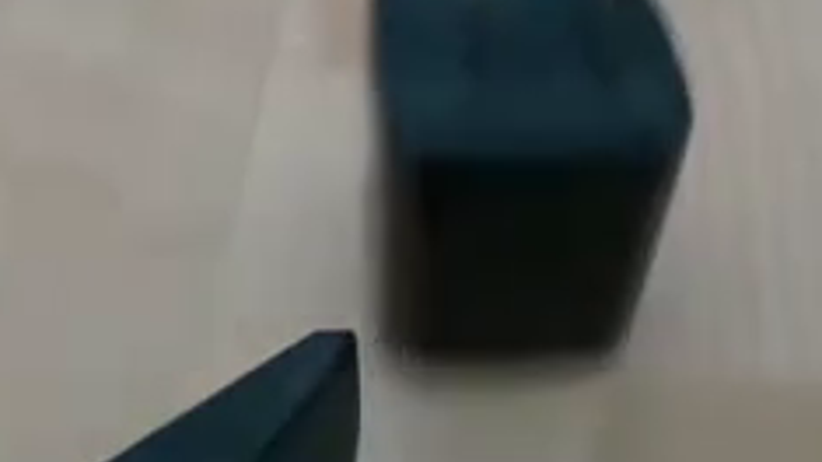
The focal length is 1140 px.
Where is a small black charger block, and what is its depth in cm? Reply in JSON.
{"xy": [533, 106], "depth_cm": 10.8}
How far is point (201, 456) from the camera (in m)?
0.079
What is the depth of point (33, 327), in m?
0.131
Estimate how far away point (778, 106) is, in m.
0.172
